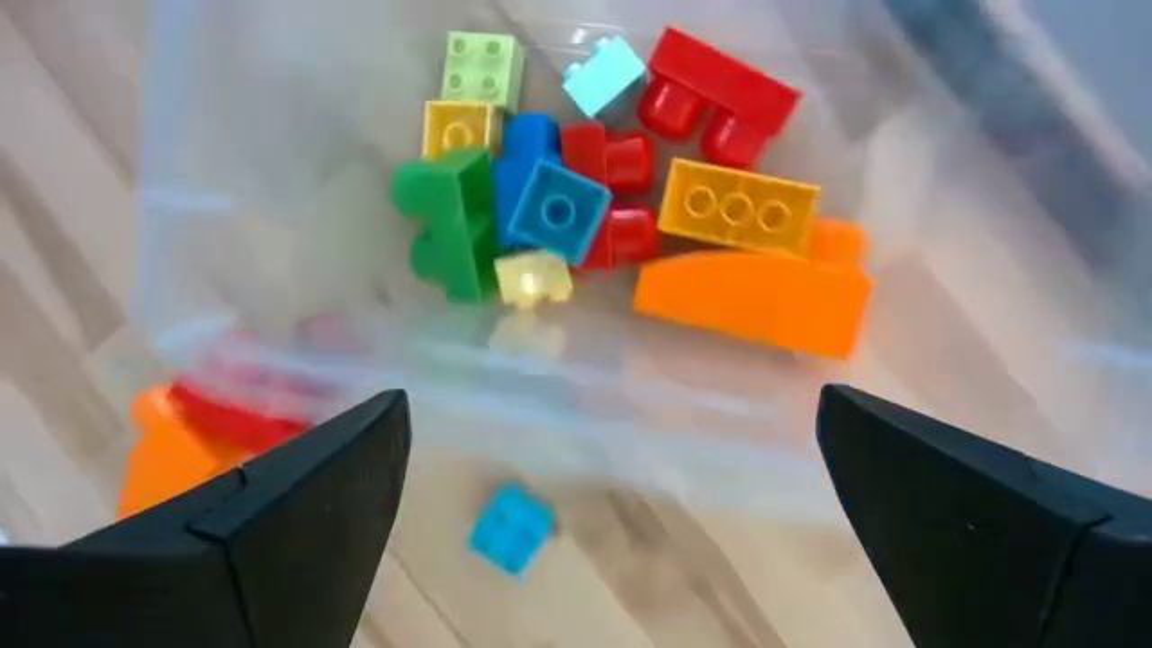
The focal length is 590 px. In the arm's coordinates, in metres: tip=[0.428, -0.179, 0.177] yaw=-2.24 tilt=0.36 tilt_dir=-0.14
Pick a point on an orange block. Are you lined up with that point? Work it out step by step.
Orange block: pixel (177, 459)
Where the gripper would land: (664, 343)
Error right in the picture ≈ -0.244 m
Error up in the picture ≈ -0.060 m
Picture right, in the arm's axes = (cos(yaw), sin(yaw)) = (cos(-2.24), sin(-2.24)) = (-0.620, -0.784)
Picture up, in the arm's axes = (-sin(yaw), cos(yaw)) = (0.784, -0.620)
Move = error right × picture right + error up × picture up = -0.244 × (-0.620, -0.784) + (-0.060) × (0.784, -0.620) = (0.104, 0.228) m
New position = tip + move = (0.428, -0.179) + (0.104, 0.228) = (0.532, 0.049) m
Distance to move = √(0.104² + 0.228²) = 0.251 m
Lined up (within 0.02 m)? 0.251 ≥ 0.02, so no
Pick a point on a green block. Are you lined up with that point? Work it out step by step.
Green block: pixel (486, 54)
Where the gripper would land: (664, 343)
Error right in the picture ≈ -0.080 m
Error up in the picture ≈ 0.133 m
Picture right, in the arm's axes = (cos(yaw), sin(yaw)) = (cos(-2.24), sin(-2.24)) = (-0.620, -0.784)
Picture up, in the arm's axes = (-sin(yaw), cos(yaw)) = (0.784, -0.620)
Move = error right × picture right + error up × picture up = -0.080 × (-0.620, -0.784) + 0.133 × (0.784, -0.620) = (0.154, -0.020) m
New position = tip + move = (0.428, -0.179) + (0.154, -0.020) = (0.582, -0.199) m
Distance to move = √(0.154² + (-0.020)²) = 0.155 m
Lined up (within 0.02 m)? 0.155 ≥ 0.02, so no
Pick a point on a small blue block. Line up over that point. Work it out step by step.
Small blue block: pixel (517, 519)
Where the gripper would land: (664, 343)
Error right in the picture ≈ -0.069 m
Error up in the picture ≈ -0.087 m
Picture right, in the arm's axes = (cos(yaw), sin(yaw)) = (cos(-2.24), sin(-2.24)) = (-0.620, -0.784)
Picture up, in the arm's axes = (-sin(yaw), cos(yaw)) = (0.784, -0.620)
Move = error right × picture right + error up × picture up = -0.069 × (-0.620, -0.784) + (-0.087) × (0.784, -0.620) = (-0.025, 0.108) m
New position = tip + move = (0.428, -0.179) + (-0.025, 0.108) = (0.403, -0.071) m
Distance to move = √((-0.025)² + 0.108²) = 0.111 m
Already lined up (within 0.02 m)? 0.111 ≥ 0.02, so no
